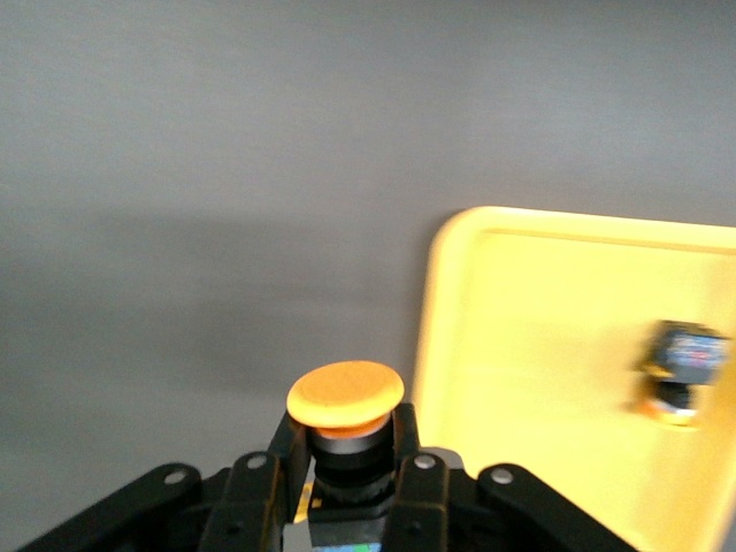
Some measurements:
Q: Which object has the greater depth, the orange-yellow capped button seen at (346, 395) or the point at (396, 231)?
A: Depth comparison of the orange-yellow capped button seen at (346, 395) and the point at (396, 231): the farther is the point at (396, 231).
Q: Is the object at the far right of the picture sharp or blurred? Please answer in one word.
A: Blurred
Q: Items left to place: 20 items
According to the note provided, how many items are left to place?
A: 20 items
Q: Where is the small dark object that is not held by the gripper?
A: In the yellow tray
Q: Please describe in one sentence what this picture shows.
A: A black gripper holds a black device with a rounded orange-yellow cap above a grey surface, beside a yellow tray that contains another small dark object.
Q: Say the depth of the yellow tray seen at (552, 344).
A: Looking through the camera, the yellow tray seen at (552, 344) is about 35.3 centimeters away.
